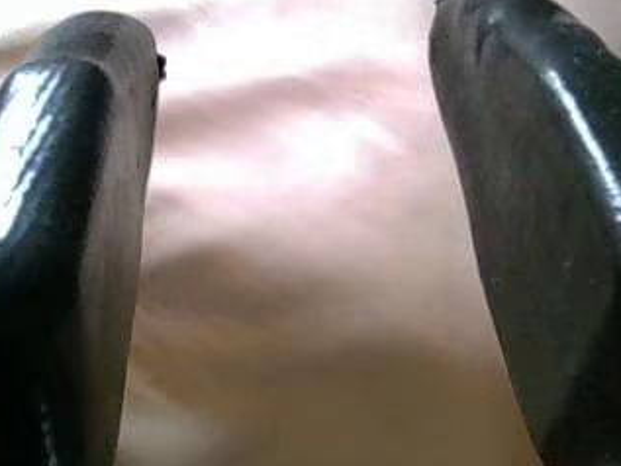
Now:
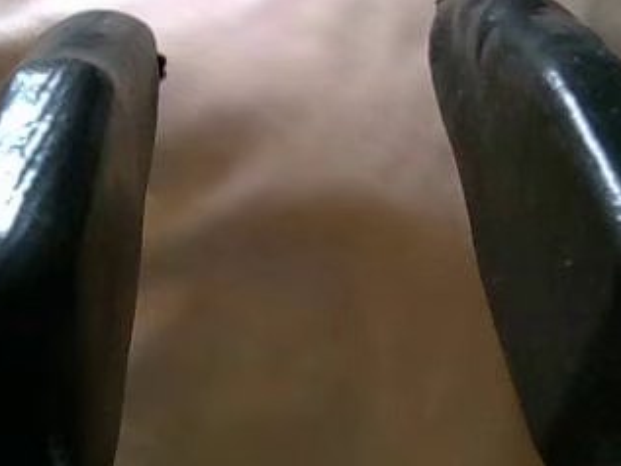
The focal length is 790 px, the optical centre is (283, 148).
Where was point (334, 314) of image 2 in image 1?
[380, 369]
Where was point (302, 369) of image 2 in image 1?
[355, 405]
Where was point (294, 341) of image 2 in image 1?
[350, 387]
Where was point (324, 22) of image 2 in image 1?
[358, 170]
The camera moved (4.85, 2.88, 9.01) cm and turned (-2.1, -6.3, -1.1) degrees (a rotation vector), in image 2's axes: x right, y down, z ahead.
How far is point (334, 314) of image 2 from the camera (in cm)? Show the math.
Same point in image 1: (380, 369)
Lens distortion: small
Corrected for the turn = (380, 369) rotated by (2.1, 6.3, 1.1) degrees = (464, 345)
Disparity in x = 464 - 334 = 130 px
Pixels from centre = 464 - 283 = 181 px
Depth = (focal length · move right - pixels from centre · move ahead) / disparity = (790 · 4.85 - 181 · 9.01) / 130 = (3831.5 - 1630.81) / 130 = 2200.69 / 130 = 16.9 cm
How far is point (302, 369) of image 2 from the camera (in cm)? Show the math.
Same point in image 1: (355, 405)
Lens distortion: small
Corrected for the turn = (355, 405) rotated by (2.1, 6.3, 1.1) degrees = (438, 379)
Disparity in x = 438 - 302 = 136 px
Pixels from centre = 438 - 283 = 155 px
Depth = (focal length · move right - pixels from centre · move ahead) / disparity = (790 · 4.85 - 155 · 9.01) / 136 = (3831.5 - 1396.55) / 136 = 2434.95 / 136 = 17.9 cm
